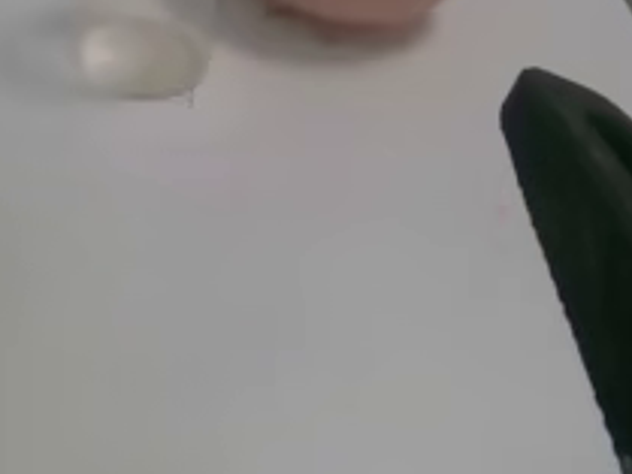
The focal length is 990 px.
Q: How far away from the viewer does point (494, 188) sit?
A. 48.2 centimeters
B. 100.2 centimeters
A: A. 48.2 centimeters
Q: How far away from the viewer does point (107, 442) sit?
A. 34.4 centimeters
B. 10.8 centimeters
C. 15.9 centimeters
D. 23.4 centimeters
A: A. 34.4 centimeters
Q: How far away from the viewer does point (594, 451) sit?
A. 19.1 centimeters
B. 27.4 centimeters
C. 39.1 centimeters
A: C. 39.1 centimeters
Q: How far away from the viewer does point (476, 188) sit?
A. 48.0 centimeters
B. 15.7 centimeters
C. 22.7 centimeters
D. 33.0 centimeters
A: A. 48.0 centimeters
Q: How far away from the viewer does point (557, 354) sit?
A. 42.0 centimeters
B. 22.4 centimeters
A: A. 42.0 centimeters
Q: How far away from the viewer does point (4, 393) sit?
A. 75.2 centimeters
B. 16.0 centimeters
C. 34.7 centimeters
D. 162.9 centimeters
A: C. 34.7 centimeters
